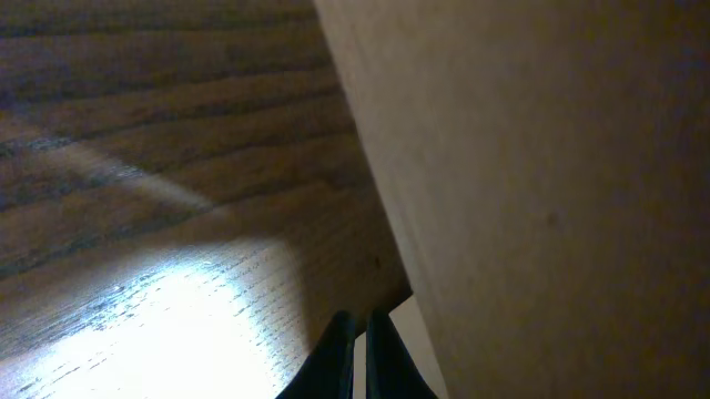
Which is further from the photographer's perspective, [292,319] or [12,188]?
[292,319]

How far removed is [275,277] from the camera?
0.127 metres

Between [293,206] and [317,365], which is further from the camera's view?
[293,206]

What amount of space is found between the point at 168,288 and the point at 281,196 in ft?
0.143

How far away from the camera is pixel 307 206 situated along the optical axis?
131 millimetres

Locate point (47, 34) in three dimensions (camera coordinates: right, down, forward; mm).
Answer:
(-66, -35, 76)

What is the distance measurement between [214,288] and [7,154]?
60mm

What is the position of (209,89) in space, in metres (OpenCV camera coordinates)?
(-0.042, -0.031, 0.100)

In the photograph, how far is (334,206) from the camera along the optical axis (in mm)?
140

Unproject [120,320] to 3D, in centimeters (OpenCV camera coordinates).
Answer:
(-6.3, 3.2, 9.5)

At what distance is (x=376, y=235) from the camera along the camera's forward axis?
15.9 cm

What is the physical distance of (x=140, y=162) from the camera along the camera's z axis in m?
0.092

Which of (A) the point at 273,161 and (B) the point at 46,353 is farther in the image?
(A) the point at 273,161

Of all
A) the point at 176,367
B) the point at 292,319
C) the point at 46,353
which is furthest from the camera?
the point at 292,319

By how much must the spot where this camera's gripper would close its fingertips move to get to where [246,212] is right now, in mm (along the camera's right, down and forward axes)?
(-34, -30, 20)

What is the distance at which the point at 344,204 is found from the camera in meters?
0.143

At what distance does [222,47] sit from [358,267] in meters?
0.098

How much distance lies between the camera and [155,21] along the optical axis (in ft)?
0.291

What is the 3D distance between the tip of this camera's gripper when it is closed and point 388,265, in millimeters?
75

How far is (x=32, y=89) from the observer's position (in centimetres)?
7.6

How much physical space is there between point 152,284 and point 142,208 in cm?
2.2

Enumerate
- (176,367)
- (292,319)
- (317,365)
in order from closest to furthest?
(317,365) → (176,367) → (292,319)

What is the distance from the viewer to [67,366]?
89 millimetres

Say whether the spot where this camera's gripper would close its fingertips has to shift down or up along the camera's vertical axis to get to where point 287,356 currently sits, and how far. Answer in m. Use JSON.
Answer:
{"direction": "down", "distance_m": 0.026}

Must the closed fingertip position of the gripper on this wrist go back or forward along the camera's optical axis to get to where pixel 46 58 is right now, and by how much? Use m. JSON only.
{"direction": "back", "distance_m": 0.019}

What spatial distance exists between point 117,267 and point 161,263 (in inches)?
0.42

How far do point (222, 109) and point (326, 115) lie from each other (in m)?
0.038
